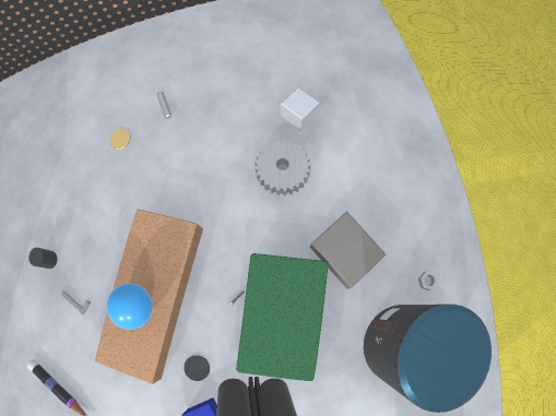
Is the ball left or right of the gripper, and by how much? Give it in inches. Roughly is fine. Close to 3 inches left.
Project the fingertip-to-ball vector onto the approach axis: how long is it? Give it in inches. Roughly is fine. The ball is 6 inches ahead.
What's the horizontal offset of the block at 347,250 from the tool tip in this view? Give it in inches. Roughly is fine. 4 inches right.
